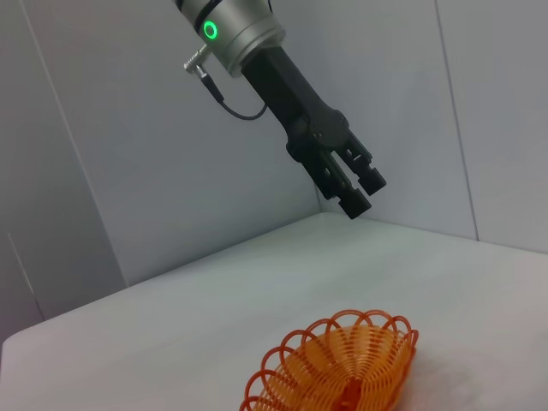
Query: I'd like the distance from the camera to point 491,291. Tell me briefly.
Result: The camera's distance to point 491,291 comes out to 22.1 inches.
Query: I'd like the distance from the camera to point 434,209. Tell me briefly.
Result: The camera's distance to point 434,209 comes out to 29.8 inches.
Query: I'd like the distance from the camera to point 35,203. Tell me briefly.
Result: The camera's distance to point 35,203 comes out to 48.8 inches.
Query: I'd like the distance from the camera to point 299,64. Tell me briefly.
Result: The camera's distance to point 299,64 comes out to 37.8 inches.
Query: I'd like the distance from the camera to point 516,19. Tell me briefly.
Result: The camera's distance to point 516,19 comes out to 21.2 inches.
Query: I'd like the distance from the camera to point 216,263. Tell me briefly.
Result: The camera's distance to point 216,263 comes out to 36.1 inches.
